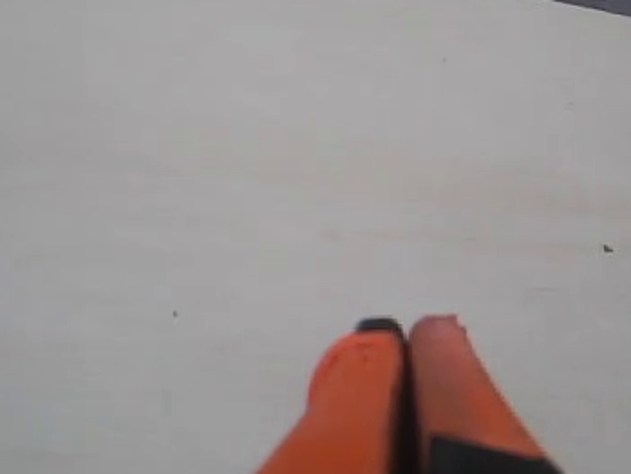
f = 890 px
Find the depth of the point at (590, 198). Give it in cm.

48.2 centimetres

How far is the point at (223, 467) from where the picture was taken, in cm?

36.1 centimetres

Next: the point at (87, 169) or the point at (575, 165), which is closer to the camera?

the point at (87, 169)

Where along the depth axis is the point at (273, 322), counting from the camera, in cm?

39.9 centimetres

what depth is the point at (181, 189) at
Give it in cm.

42.8 centimetres

What distance separates the point at (26, 53) from the camera, in cm?

45.3 centimetres

what's the real distance the point at (26, 53) to the point at (575, 165)
Give it in cm.

29.8 centimetres

